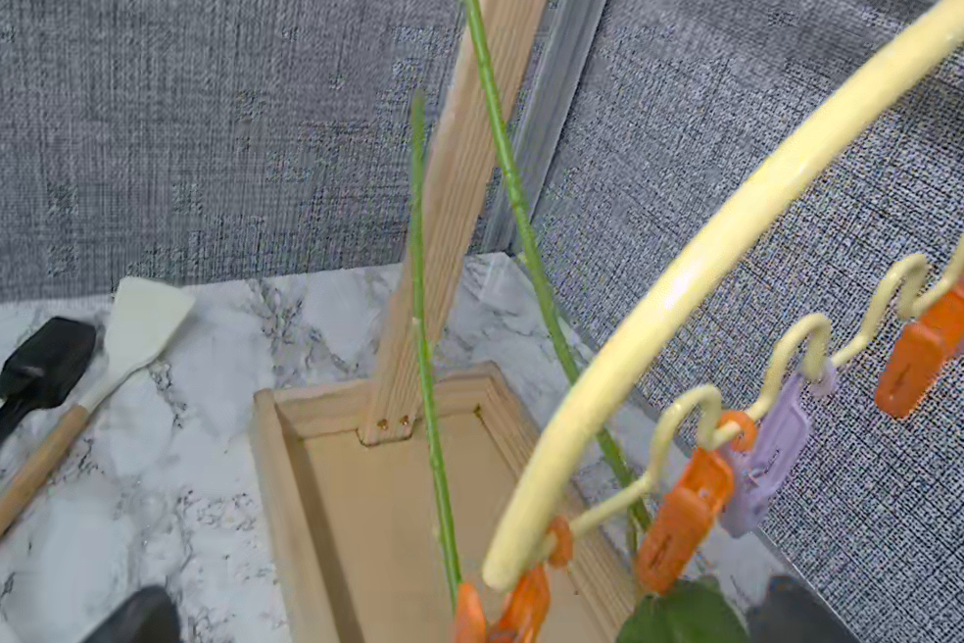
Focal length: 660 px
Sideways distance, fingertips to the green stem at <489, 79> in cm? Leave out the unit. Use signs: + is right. +1.3
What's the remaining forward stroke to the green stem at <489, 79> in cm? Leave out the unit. 34.0
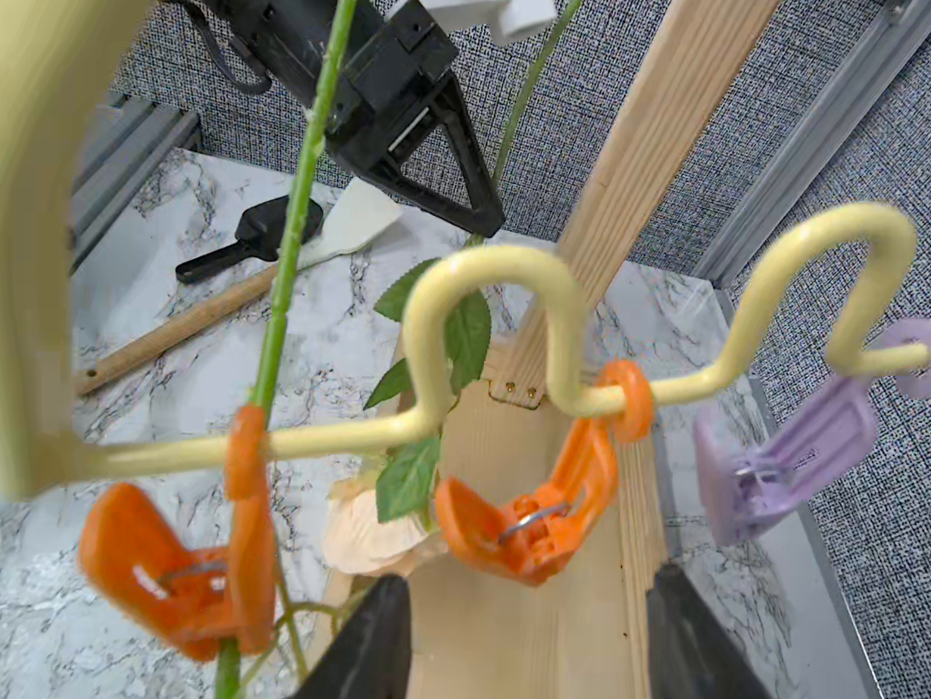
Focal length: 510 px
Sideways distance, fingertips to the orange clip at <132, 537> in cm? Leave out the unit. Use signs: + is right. -6.3
